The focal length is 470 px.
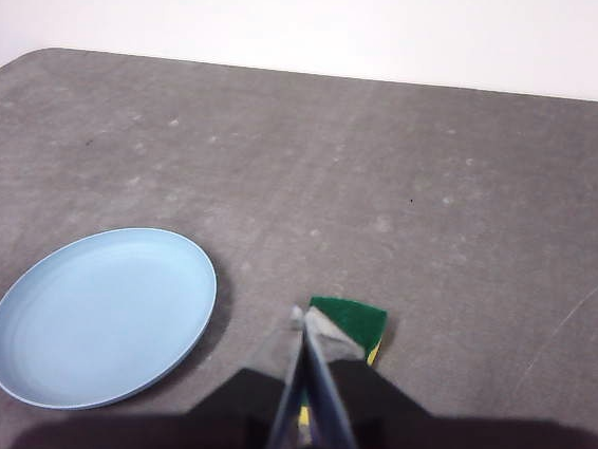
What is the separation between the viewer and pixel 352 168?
0.61m

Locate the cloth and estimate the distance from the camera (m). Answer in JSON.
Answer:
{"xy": [352, 318], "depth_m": 0.390}

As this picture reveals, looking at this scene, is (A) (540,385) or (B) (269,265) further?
(B) (269,265)

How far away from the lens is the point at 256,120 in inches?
28.00

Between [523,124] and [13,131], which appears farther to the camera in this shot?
[13,131]

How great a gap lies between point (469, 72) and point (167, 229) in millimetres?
510

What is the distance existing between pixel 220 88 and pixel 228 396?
768 millimetres

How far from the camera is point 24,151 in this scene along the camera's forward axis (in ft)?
2.25

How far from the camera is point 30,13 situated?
942 millimetres

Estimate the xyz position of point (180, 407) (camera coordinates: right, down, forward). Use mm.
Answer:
(-95, 147, 382)

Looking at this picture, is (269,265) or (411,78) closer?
(269,265)

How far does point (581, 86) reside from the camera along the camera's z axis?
68.6 centimetres

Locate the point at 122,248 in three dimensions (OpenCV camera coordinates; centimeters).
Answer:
(-18.6, 2.6, 50.4)

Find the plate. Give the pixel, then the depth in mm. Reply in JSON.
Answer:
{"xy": [101, 316], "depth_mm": 445}

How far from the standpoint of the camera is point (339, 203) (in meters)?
0.56

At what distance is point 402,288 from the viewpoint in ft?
1.49

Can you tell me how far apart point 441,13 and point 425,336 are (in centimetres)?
50.1

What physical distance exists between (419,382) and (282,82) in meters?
0.57

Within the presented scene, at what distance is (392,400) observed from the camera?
8.4 centimetres
